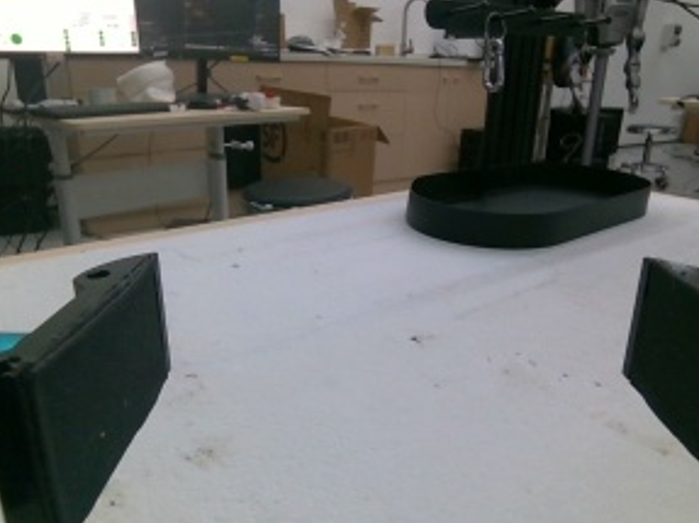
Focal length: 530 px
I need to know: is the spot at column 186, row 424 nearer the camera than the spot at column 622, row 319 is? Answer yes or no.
Yes.

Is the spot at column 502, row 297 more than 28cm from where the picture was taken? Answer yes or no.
Yes.

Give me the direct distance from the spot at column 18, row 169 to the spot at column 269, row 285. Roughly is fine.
191cm.

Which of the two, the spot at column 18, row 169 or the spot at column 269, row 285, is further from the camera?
The spot at column 18, row 169.

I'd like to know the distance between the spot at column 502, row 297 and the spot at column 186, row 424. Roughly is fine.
23cm.

